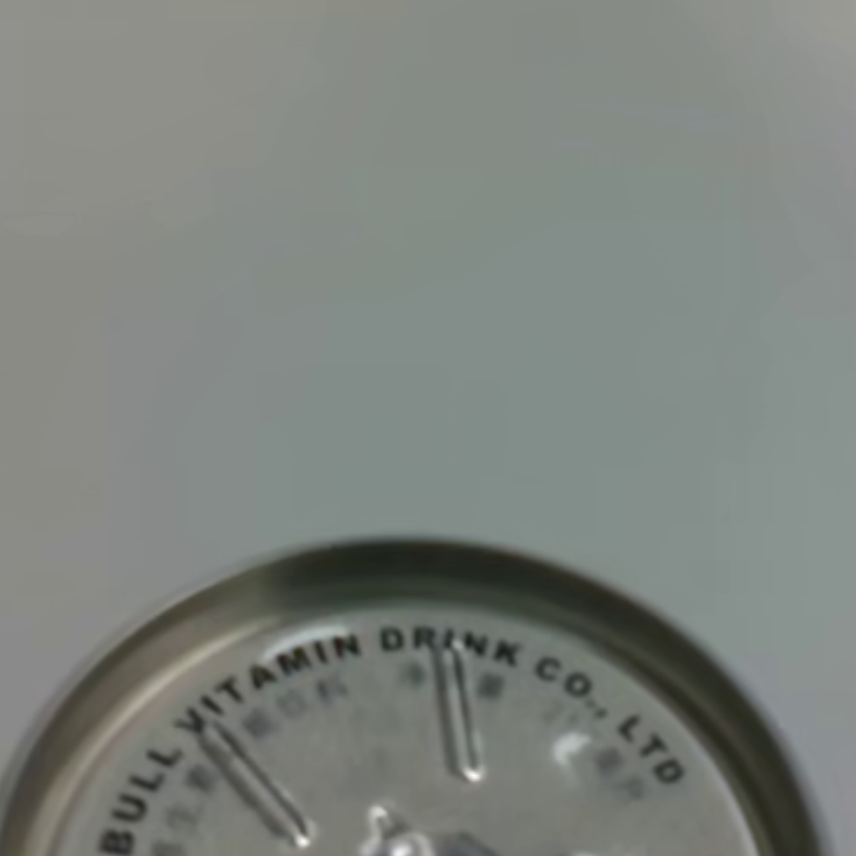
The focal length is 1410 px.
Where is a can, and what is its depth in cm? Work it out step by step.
Location: (416, 780)
Edges: (12, 763), (791, 763)
Size in the image = 791 − 12 = 779 px
Physical size ≈ 5.4 cm
Distance from the camera = focal length × physical size ÷ size in the image = 1410 × 5.4 ÷ 779 = 9.8 cm
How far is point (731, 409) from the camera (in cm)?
26.9
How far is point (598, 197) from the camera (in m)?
0.32
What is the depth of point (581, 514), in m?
0.25
